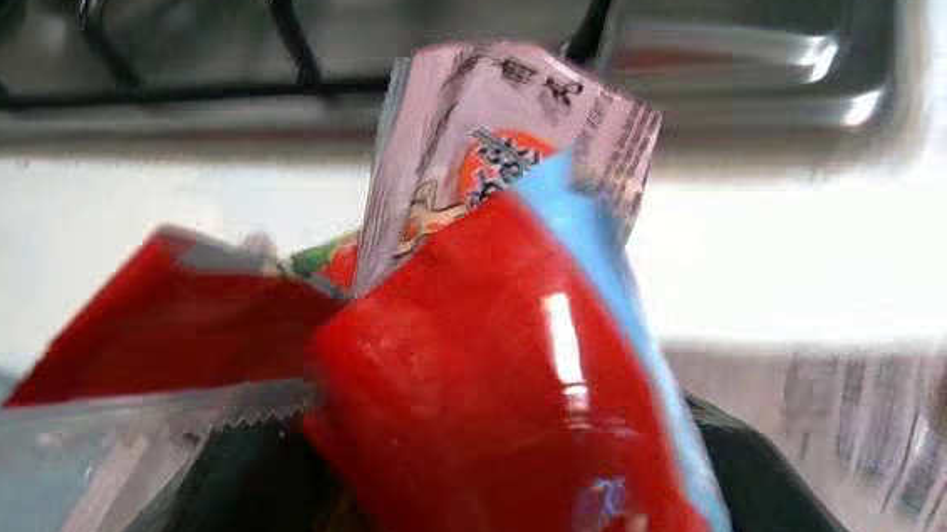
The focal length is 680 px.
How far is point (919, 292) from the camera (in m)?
0.144
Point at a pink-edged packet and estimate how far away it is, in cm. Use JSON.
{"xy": [522, 114], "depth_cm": 8.8}
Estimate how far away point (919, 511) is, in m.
0.125
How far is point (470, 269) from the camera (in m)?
0.062
